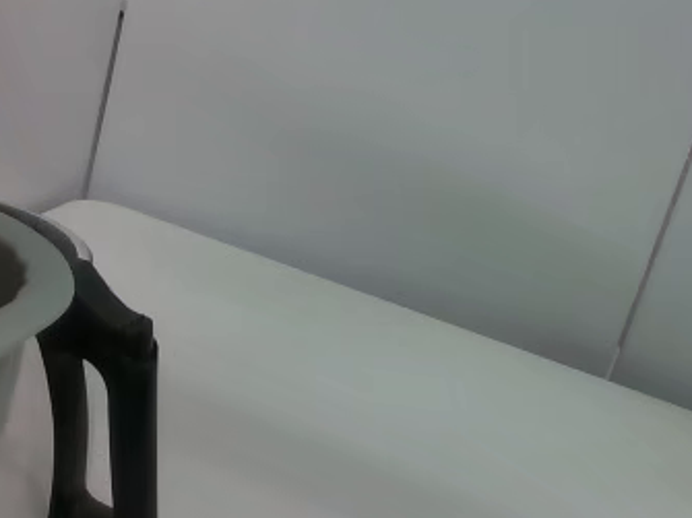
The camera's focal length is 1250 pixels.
[request] What's the camera depth reading for point x=585, y=467, in metres? Digits only.
[reply] 0.702
[request] What's the camera depth reading for point x=52, y=341, in metres? Digits only.
[reply] 0.464
[request] What's the camera depth reading for point x=242, y=312, in metres? Digits only.
[reply] 0.779
[request] What's the camera depth reading for point x=343, y=3, in metres? Digits only.
[reply] 0.834
[request] What's the camera depth reading for point x=598, y=370, in metres? Digits only.
[reply] 0.856
[request] What's the camera depth reading for point x=273, y=341, in metres? Digits only.
[reply] 0.752
[request] Estimate, in the real 3D scene, the distance from point x=273, y=341 to point x=343, y=3. Answer in metres. Digits only.
[reply] 0.237
